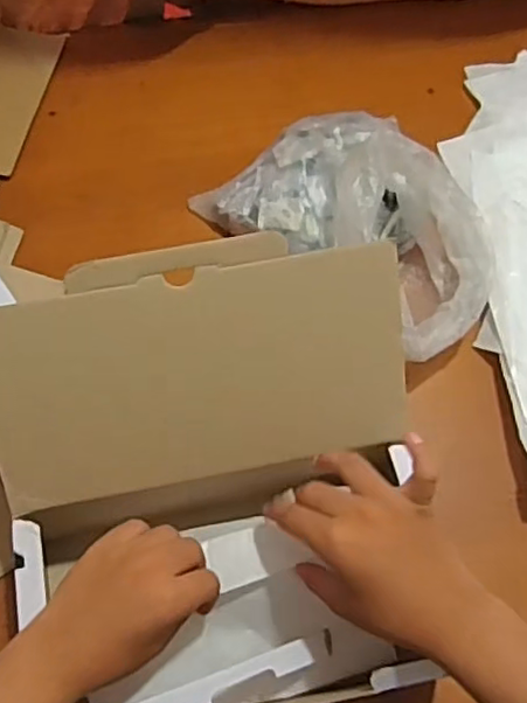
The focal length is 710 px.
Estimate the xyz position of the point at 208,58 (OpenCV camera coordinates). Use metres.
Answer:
(-0.065, -0.338, 0.805)

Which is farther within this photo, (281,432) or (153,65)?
(153,65)

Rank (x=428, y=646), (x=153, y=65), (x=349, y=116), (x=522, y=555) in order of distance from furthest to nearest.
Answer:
(x=153, y=65) → (x=349, y=116) → (x=522, y=555) → (x=428, y=646)

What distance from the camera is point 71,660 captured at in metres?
0.402

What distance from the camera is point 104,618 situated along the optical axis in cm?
41.4

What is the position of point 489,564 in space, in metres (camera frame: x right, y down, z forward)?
(0.177, 0.169, 0.593)

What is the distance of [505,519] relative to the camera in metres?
0.597

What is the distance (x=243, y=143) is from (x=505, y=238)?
11.45 inches

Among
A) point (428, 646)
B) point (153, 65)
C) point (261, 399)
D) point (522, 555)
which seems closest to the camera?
point (428, 646)

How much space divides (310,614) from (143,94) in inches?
22.40

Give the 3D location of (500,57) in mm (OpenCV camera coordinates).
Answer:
(262, -330, 820)

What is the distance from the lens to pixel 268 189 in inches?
25.80

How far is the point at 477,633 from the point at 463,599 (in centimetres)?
1.7

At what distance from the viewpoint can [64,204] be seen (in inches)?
27.99

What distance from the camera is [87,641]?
0.407m

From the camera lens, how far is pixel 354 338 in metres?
0.476

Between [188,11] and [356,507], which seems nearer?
[356,507]

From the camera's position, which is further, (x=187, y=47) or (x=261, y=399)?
(x=187, y=47)

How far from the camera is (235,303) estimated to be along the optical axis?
456 mm

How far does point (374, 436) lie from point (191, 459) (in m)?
0.126

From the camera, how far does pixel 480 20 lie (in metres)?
0.850

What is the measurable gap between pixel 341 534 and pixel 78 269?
0.222 metres

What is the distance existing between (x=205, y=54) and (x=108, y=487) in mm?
551
